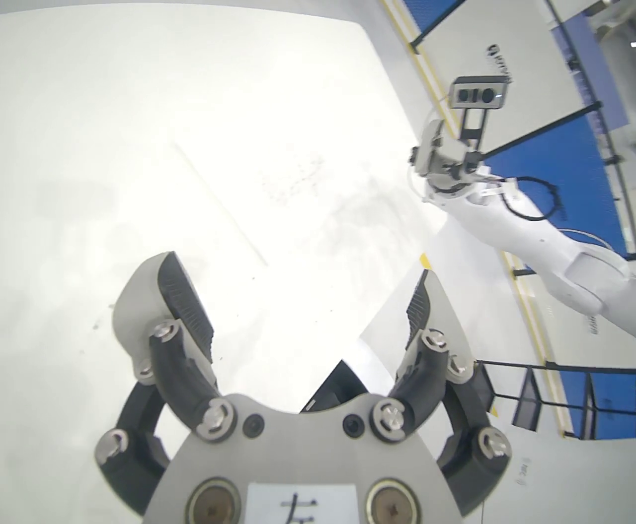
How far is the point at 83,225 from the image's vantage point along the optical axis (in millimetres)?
224

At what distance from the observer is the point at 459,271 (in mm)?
2154

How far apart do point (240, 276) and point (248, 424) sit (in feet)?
0.86

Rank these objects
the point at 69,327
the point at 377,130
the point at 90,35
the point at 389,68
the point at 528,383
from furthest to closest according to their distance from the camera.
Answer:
the point at 389,68 → the point at 528,383 → the point at 377,130 → the point at 90,35 → the point at 69,327

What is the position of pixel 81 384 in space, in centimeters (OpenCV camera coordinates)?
(-21.4, 11.5, 20.8)

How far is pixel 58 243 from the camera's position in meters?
0.21

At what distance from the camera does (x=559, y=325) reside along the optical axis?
2.93 metres

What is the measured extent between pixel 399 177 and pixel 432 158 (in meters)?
0.30

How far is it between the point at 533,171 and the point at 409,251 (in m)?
2.75

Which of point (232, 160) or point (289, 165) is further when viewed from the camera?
point (289, 165)

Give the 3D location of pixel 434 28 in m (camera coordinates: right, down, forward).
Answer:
(1.190, -2.236, 2.081)

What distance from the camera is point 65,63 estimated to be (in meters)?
0.22

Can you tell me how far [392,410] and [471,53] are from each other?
10.268 feet

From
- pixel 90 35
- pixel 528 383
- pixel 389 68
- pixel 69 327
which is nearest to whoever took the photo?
pixel 69 327

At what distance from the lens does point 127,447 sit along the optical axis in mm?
62

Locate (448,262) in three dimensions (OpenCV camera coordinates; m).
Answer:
(1.218, 0.004, 2.051)

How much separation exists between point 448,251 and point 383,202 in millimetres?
1895

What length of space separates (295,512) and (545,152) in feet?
10.54

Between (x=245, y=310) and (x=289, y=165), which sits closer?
(x=245, y=310)

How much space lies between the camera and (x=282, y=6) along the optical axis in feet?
4.44

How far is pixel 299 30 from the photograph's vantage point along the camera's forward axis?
440 mm

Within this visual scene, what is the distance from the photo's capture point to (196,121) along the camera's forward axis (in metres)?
0.30

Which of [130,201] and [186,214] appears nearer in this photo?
[130,201]
